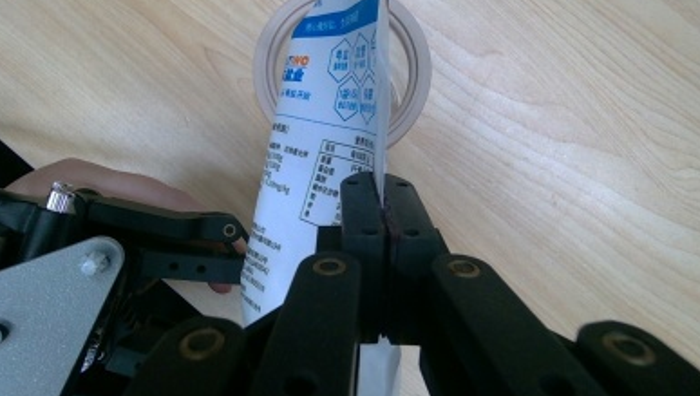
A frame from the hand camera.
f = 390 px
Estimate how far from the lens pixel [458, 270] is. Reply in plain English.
The scene depth at pixel [458, 270] is 7.4 cm.
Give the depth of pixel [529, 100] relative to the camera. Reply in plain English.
From the lens, pixel [529, 100] is about 26.6 cm away.
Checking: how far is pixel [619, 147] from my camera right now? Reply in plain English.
The distance from the camera to pixel [619, 147] is 26.8 cm.
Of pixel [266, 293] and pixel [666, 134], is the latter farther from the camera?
Yep
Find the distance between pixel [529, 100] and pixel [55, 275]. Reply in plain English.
The 3D distance between pixel [529, 100] and pixel [55, 275] comes to 27.2 cm.
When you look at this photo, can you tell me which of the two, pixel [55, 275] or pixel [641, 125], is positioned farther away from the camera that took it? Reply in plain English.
Of pixel [55, 275] and pixel [641, 125], the more distant from the viewpoint is pixel [641, 125].
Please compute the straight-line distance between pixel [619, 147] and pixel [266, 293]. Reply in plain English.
Between pixel [619, 147] and pixel [266, 293], the distance is 25.6 cm.
